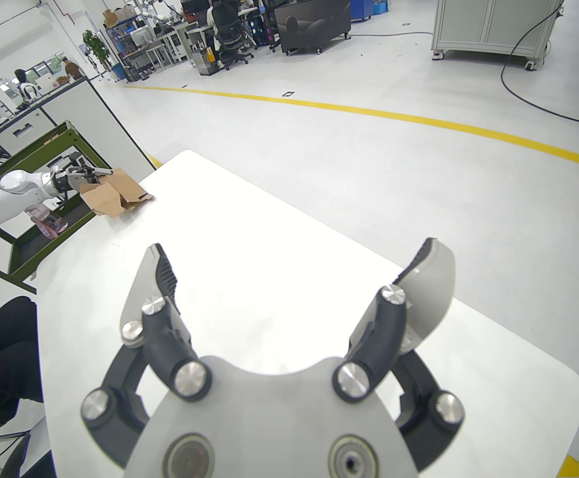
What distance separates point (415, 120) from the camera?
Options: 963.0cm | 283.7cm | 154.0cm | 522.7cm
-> 154.0cm
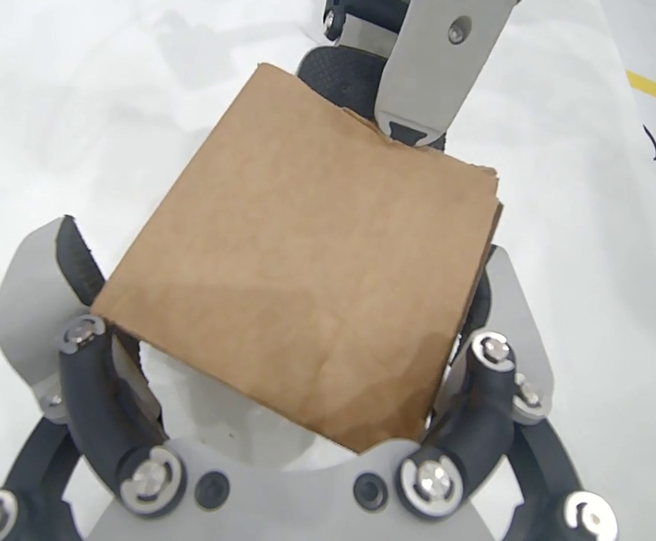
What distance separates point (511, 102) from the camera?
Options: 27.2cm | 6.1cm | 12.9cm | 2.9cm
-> 27.2cm
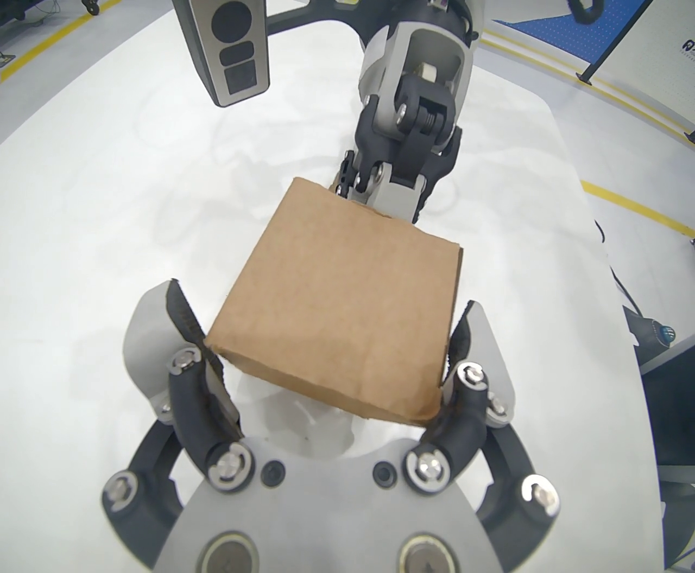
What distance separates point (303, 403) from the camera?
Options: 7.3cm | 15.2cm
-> 15.2cm
